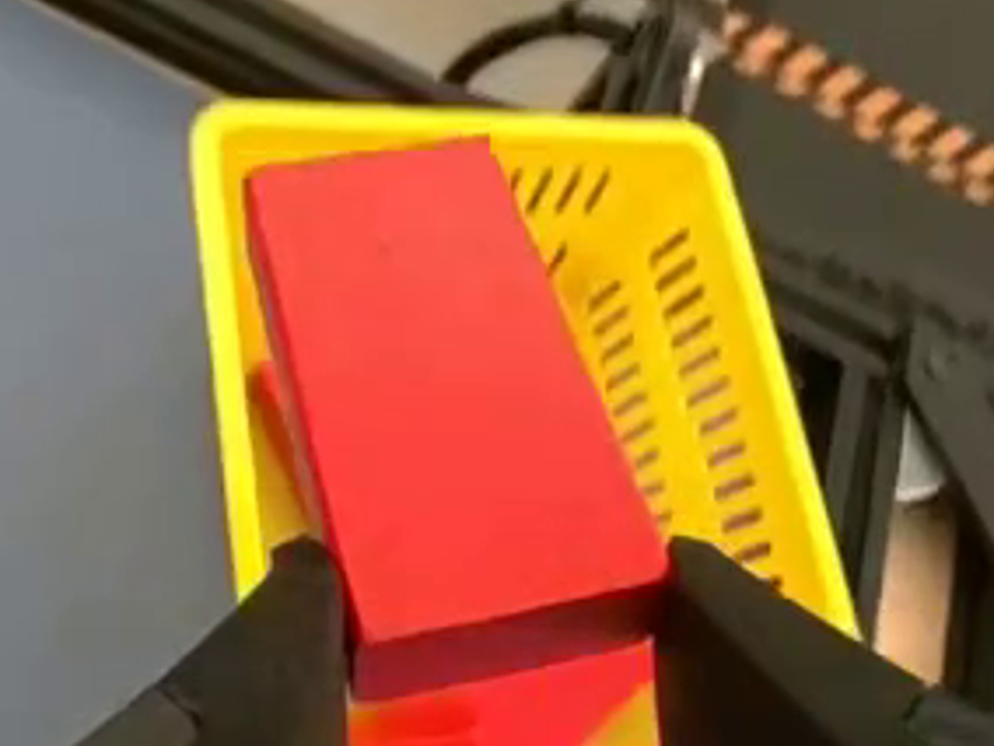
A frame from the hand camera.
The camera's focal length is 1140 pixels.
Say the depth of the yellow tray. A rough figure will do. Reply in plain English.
About 25 centimeters.
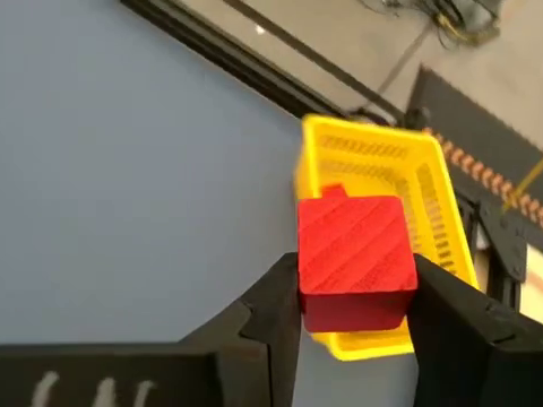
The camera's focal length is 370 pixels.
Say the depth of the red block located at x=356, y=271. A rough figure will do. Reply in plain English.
About 9 centimeters.
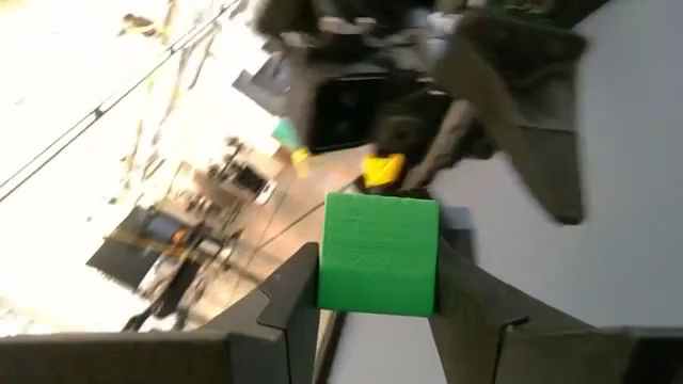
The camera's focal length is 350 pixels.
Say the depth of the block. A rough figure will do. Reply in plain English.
About 9 centimeters.
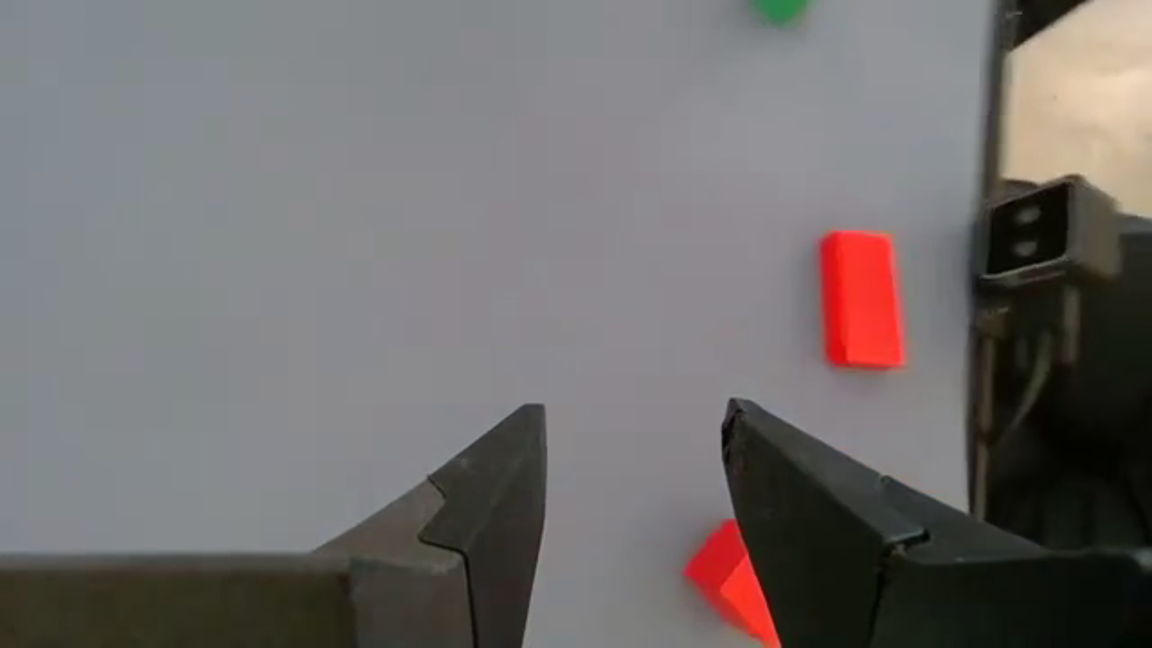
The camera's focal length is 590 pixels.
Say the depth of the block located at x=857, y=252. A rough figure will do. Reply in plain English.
About 26 centimeters.
